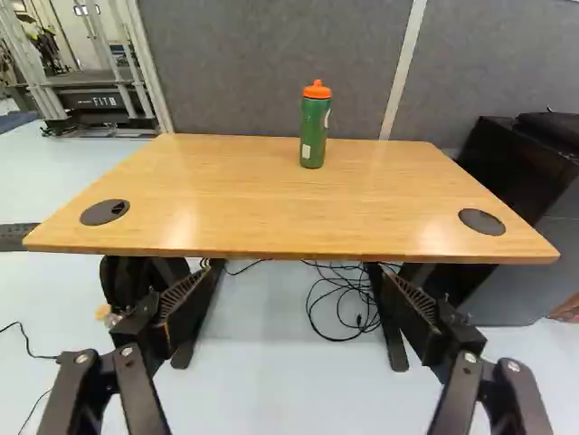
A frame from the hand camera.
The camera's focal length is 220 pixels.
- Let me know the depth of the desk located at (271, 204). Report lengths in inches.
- The camera is 19.6 inches from the desk located at (271, 204).
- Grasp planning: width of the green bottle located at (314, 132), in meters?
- About 0.071 meters.
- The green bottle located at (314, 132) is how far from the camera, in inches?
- Roughly 22.2 inches.
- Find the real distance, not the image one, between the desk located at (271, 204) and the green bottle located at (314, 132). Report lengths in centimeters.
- It comes to 22.9 centimeters.
